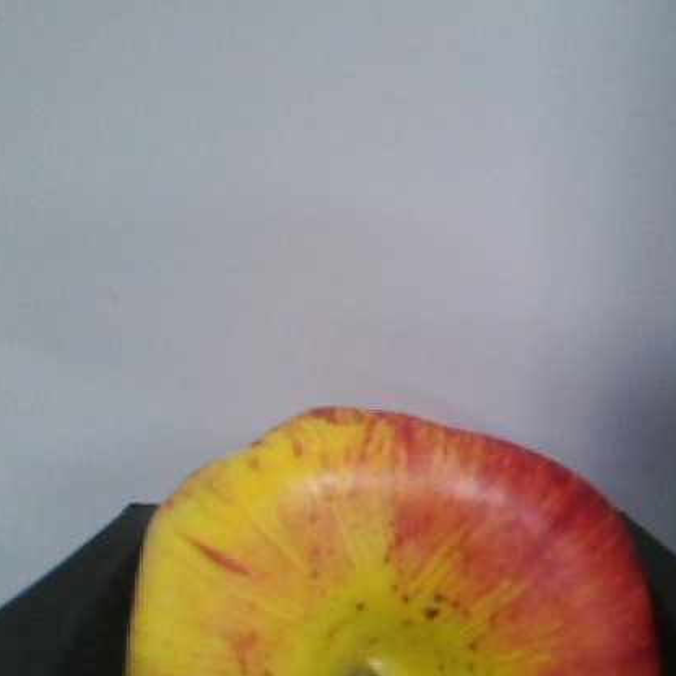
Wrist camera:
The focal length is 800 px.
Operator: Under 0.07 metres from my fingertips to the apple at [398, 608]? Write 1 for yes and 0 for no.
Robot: 1
